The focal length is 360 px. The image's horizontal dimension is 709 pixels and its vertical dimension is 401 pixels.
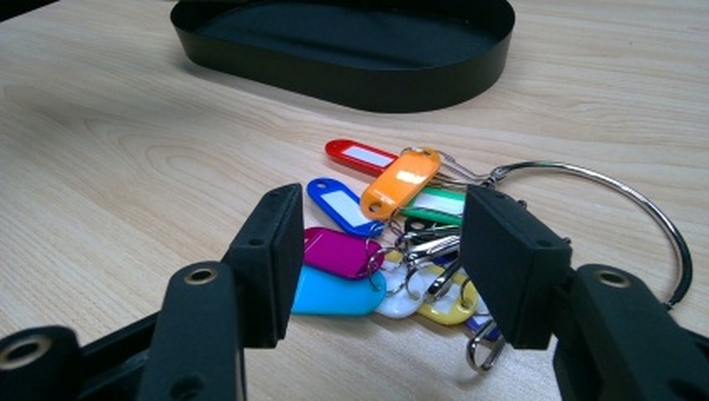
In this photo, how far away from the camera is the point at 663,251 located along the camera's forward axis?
149mm

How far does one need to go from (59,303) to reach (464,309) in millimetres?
172

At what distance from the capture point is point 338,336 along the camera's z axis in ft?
0.450

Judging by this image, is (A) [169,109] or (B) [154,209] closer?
(B) [154,209]

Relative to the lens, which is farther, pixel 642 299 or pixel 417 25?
pixel 417 25

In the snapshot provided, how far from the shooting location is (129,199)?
0.200m

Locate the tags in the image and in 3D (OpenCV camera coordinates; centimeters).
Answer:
(353,254), at (0.0, 2.2, 14.7)

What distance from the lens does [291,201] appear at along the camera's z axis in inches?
3.70

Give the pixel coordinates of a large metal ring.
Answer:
[626,191]

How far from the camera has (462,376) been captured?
12.4 centimetres

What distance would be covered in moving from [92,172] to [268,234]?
7.97 inches

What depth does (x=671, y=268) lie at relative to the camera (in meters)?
0.144

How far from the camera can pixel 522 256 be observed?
73 millimetres

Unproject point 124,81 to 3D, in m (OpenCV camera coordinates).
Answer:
(-0.189, -0.099, 0.298)

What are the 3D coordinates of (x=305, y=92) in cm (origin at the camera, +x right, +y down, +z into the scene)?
(-3.4, -7.5, 25.4)

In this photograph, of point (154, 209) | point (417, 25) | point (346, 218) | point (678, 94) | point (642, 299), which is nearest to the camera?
point (642, 299)

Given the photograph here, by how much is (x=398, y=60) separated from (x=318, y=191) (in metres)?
0.149

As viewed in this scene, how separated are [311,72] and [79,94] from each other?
0.653 feet

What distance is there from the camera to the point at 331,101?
0.807ft
